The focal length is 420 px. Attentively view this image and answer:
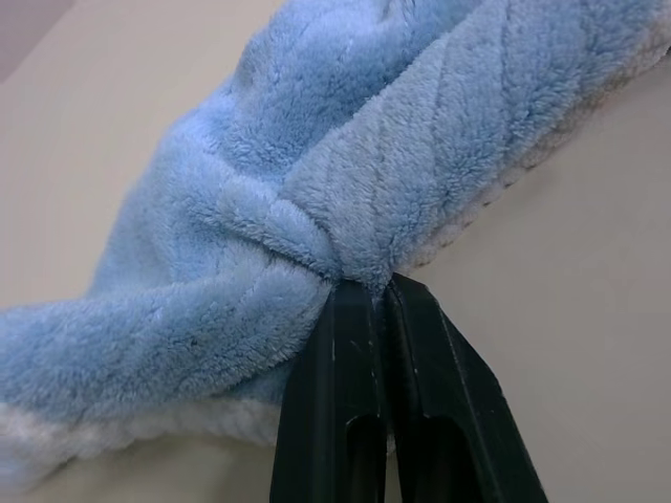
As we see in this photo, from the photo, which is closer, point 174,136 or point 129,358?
point 129,358

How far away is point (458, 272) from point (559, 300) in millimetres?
21

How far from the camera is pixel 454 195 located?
84mm

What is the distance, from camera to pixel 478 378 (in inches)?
2.59

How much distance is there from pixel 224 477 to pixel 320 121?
83 mm

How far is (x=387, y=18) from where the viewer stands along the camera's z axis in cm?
10.5

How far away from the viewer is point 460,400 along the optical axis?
0.06m

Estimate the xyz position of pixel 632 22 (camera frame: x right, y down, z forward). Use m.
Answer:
(0.052, -0.041, 0.072)

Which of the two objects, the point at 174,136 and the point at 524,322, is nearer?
the point at 524,322

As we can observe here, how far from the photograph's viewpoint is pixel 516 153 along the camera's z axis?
0.270ft

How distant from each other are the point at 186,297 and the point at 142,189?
52 mm

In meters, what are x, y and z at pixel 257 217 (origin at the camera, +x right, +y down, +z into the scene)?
(-0.018, -0.008, 0.094)

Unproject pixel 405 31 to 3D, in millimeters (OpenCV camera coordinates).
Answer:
(17, -53, 98)

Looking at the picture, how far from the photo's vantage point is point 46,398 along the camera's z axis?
8.2cm

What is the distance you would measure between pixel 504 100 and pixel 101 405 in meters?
0.10

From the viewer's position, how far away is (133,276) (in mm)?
104

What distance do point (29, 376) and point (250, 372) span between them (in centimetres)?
4.2

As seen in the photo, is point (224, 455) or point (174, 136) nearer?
point (224, 455)

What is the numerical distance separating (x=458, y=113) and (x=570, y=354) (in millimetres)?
51

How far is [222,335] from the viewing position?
0.273 feet

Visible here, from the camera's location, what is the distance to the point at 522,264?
8.4 centimetres
